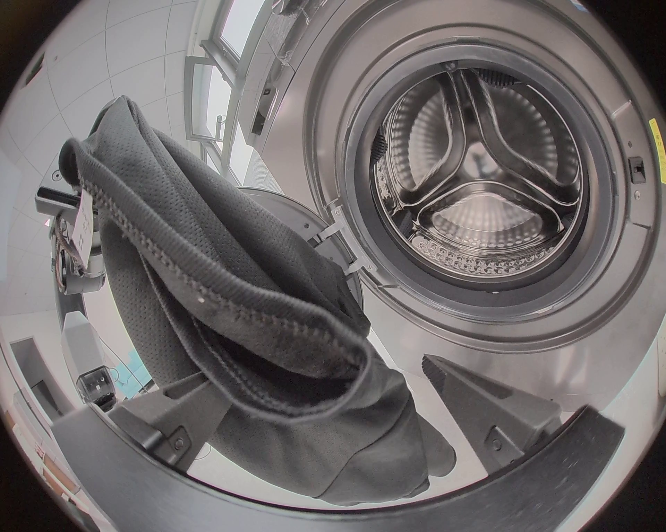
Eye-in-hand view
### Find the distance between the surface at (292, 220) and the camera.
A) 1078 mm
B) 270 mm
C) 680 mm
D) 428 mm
B) 270 mm

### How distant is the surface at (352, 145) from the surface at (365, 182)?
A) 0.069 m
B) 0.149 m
A) 0.069 m

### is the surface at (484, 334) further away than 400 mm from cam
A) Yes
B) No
B) No

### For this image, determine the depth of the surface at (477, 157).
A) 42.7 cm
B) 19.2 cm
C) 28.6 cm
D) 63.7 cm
C) 28.6 cm

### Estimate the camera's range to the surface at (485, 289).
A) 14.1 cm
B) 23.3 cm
B) 23.3 cm

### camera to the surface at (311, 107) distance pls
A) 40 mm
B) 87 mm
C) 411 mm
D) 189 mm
D) 189 mm

